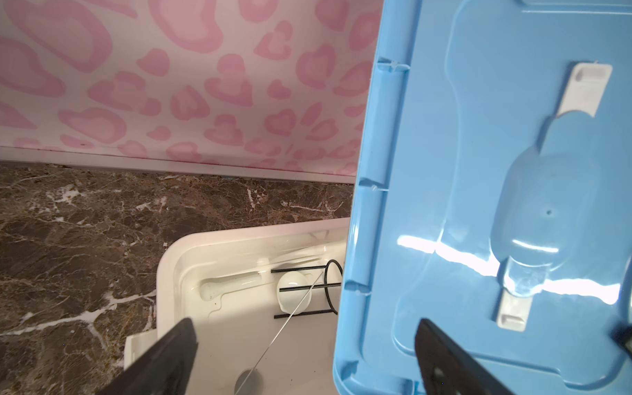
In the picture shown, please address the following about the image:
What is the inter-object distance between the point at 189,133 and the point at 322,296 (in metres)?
0.362

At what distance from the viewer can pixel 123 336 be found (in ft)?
0.950

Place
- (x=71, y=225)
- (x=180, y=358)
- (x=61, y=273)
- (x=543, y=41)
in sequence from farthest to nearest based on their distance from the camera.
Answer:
1. (x=71, y=225)
2. (x=61, y=273)
3. (x=543, y=41)
4. (x=180, y=358)

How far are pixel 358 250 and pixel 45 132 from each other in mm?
451

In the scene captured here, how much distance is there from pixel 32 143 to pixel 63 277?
0.643 ft

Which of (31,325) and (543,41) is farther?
(31,325)

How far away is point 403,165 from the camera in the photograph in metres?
0.158

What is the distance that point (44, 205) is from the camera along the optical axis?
0.973ft

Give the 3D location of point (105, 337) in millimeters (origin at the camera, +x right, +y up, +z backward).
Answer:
(-270, -167, -281)

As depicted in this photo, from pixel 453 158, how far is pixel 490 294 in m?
0.095

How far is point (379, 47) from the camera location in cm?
14.6

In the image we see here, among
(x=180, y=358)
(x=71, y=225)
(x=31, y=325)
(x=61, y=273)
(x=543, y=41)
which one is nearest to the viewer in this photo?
(x=180, y=358)

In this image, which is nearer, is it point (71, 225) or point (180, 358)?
point (180, 358)

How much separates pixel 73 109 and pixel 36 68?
0.058 m

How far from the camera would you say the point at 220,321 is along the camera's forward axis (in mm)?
348

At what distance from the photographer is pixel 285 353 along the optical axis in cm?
38.0

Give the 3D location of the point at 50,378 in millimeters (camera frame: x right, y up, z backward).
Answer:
(-303, -193, -246)

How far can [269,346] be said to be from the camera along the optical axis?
37.1cm

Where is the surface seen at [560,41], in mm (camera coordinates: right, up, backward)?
(136, 81, -138)

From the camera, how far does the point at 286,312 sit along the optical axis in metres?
0.402

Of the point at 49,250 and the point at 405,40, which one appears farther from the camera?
the point at 49,250

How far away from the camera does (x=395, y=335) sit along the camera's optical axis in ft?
0.591

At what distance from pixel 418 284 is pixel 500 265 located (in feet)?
0.180
